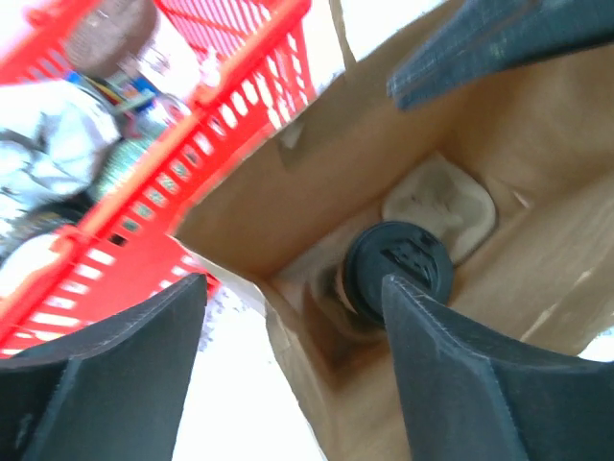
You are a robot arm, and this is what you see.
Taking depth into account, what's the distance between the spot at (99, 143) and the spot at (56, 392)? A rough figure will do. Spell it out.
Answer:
Thirty-eight centimetres
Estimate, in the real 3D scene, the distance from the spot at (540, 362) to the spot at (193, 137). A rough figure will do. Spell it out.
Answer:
Twenty-nine centimetres
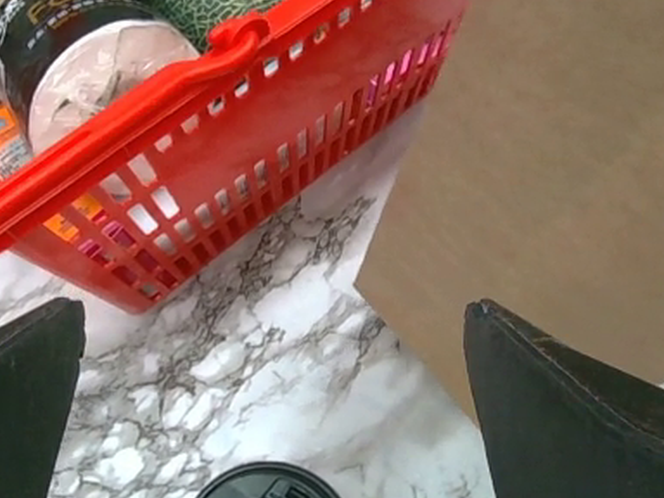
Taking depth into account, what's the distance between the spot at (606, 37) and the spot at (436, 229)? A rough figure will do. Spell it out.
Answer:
Fourteen centimetres
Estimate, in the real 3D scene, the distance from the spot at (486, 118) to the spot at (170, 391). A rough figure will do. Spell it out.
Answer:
Thirty-two centimetres
